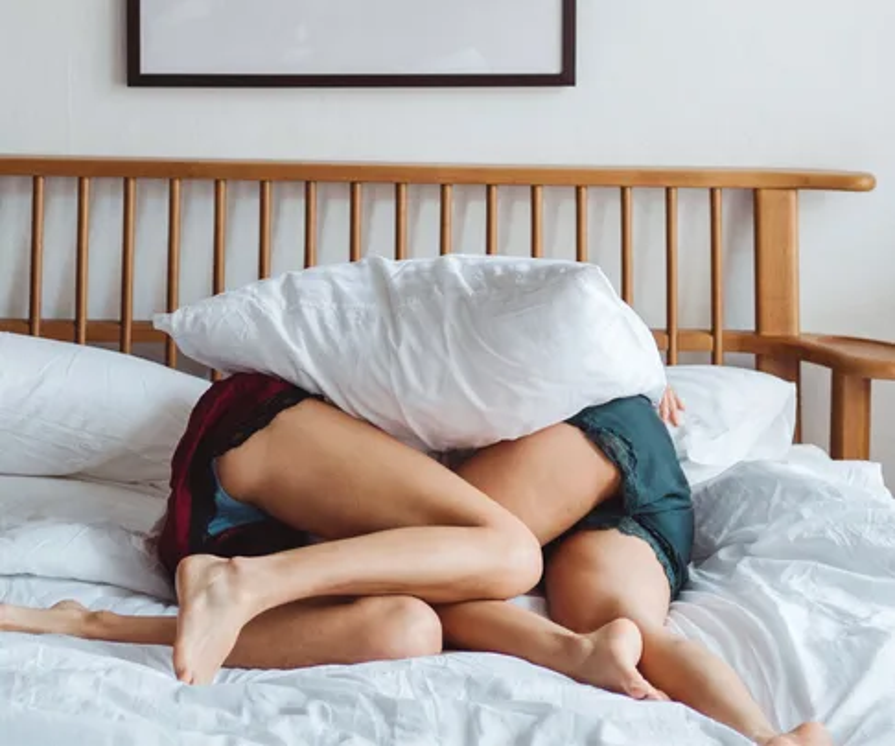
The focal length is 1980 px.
**How long does the large white pillow near (435,341) measure from end to end? (Unit: meters)**
roughly 0.64 meters

**From the camera, how far is the headboard slat near (174,264)? (Unit: meters)**
roughly 3.49 meters

**How wide is the headboard slat near (174,264), for grasping purposes? (Unit: meters)**
roughly 0.02 meters

